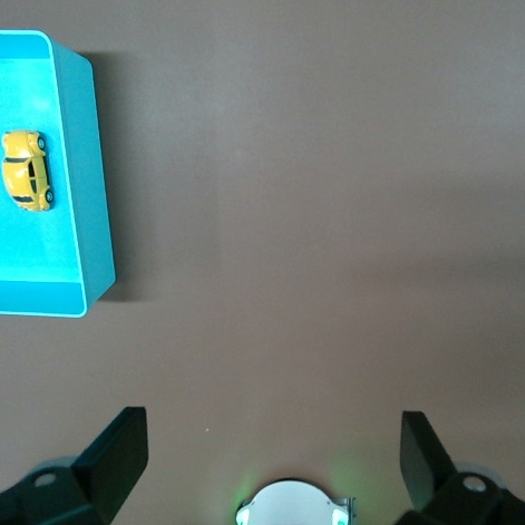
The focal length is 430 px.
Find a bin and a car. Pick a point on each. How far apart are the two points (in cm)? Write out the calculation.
Bin: pixel (96, 178), depth ≈ 55.8 cm
Car: pixel (27, 172), depth ≈ 54.9 cm
Offset across the image ≈ 8.6 cm
Depth offset = 55.8 − 54.9 = 0.9 cm
Total distance = √(offset across the image² + depth offset²) = √(8.6² + 0.9²) = 8.6 cm
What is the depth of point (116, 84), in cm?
54.9
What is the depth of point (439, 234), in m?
0.586
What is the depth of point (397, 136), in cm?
55.2
